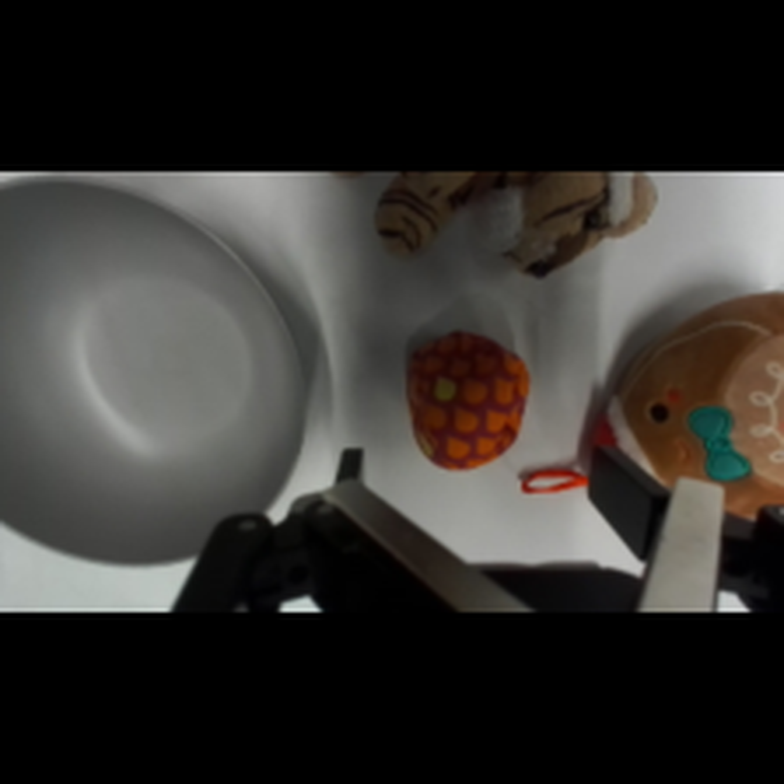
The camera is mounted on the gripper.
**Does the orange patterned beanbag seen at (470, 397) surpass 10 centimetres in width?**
No.

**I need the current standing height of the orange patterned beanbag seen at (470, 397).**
Around 5.7 centimetres.

